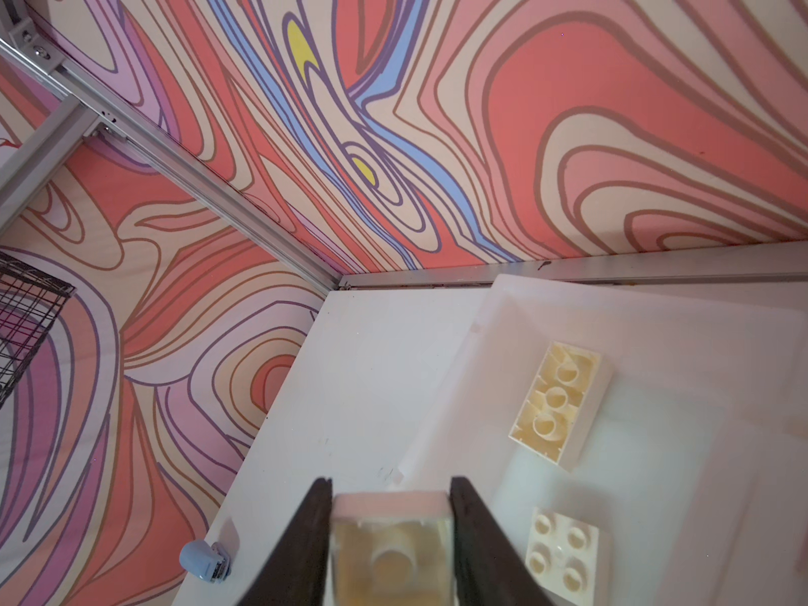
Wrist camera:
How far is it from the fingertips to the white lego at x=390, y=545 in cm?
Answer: 1.5 cm
